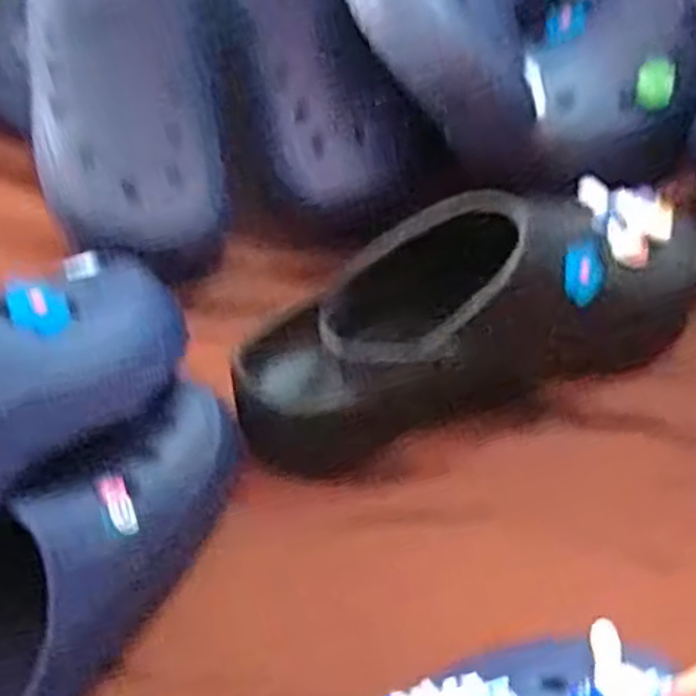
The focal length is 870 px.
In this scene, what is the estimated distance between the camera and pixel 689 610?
0.430 metres

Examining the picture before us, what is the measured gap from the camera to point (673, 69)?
610 millimetres

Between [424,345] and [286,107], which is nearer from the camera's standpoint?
[424,345]

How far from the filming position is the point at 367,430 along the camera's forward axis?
0.483 meters

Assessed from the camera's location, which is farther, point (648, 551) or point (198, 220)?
point (198, 220)

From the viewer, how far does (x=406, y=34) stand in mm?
521

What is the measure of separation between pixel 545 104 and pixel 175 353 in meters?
0.324

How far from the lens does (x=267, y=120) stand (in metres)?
0.564

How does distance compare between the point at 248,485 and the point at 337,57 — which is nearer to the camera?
the point at 248,485

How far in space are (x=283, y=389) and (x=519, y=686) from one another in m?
0.198

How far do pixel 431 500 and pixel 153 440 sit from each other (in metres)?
0.155

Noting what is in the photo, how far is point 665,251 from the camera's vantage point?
52.1 centimetres

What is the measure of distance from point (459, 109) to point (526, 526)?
242 millimetres

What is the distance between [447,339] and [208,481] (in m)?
0.139

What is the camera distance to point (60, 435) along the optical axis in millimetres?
355

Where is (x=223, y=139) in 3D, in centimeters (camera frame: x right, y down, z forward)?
(-7.8, -12.5, 56.1)

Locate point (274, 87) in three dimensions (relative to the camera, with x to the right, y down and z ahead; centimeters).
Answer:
(-4.6, -15.6, 56.2)

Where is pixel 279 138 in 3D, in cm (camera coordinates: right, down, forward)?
(-4.4, -12.7, 56.8)

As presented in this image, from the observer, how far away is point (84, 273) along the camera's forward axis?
44.7 cm

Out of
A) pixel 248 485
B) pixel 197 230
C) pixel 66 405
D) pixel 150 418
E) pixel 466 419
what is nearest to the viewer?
pixel 66 405

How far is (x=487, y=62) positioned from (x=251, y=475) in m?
0.273

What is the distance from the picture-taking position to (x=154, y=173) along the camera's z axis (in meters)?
0.542

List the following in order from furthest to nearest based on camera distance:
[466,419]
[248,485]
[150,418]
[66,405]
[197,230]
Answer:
[197,230] > [466,419] > [248,485] > [150,418] > [66,405]
